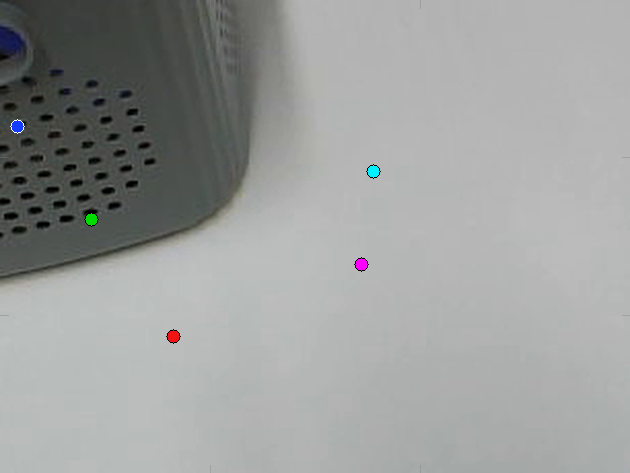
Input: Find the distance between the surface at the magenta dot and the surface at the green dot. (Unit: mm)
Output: 118
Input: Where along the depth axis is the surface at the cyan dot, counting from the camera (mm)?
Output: 471
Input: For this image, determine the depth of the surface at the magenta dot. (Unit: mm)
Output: 442
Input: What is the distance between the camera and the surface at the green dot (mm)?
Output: 429
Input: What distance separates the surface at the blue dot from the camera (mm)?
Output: 374
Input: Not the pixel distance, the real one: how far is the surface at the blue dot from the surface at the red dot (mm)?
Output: 112
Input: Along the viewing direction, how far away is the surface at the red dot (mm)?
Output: 429
